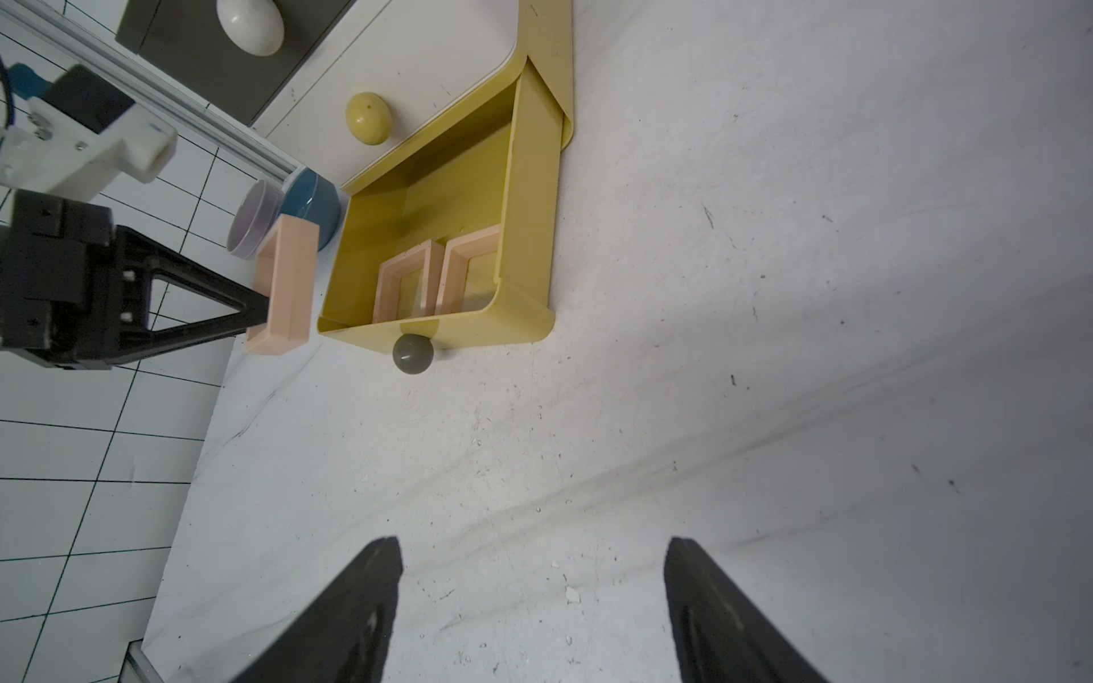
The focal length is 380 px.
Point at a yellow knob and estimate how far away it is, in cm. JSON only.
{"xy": [366, 110], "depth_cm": 24.3}
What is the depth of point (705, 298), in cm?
20.0
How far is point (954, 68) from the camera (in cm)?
16.5
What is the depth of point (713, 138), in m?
0.22
